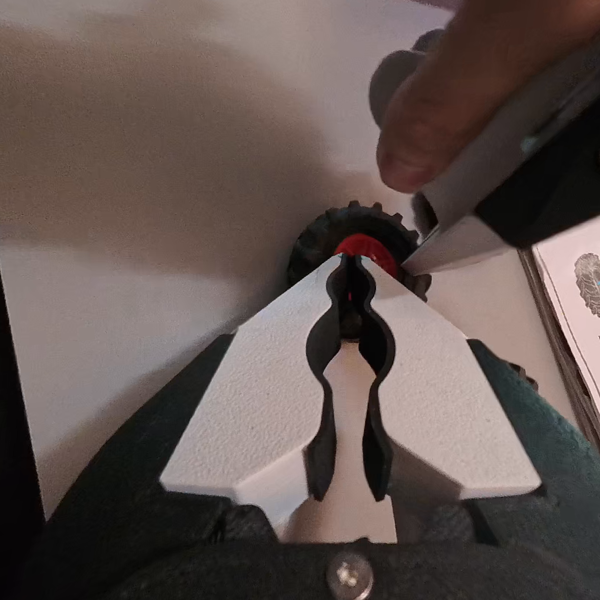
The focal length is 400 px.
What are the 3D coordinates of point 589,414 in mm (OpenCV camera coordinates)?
(159, 63, 198)

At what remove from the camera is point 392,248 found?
15.6 cm

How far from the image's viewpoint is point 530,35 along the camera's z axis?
0.197 feet

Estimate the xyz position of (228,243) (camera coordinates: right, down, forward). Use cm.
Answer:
(-2.6, -2.2, 16.2)

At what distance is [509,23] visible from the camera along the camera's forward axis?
6.0cm

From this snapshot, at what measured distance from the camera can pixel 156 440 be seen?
2.93 inches

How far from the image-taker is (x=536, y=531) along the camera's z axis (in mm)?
54

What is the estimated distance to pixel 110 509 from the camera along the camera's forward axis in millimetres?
65

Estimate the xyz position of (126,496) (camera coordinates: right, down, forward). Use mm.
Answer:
(-26, 31, 66)

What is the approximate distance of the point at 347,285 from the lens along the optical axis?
0.428ft

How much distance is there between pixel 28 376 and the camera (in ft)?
0.450

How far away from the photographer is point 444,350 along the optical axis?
0.087m

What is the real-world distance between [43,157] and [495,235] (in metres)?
0.149
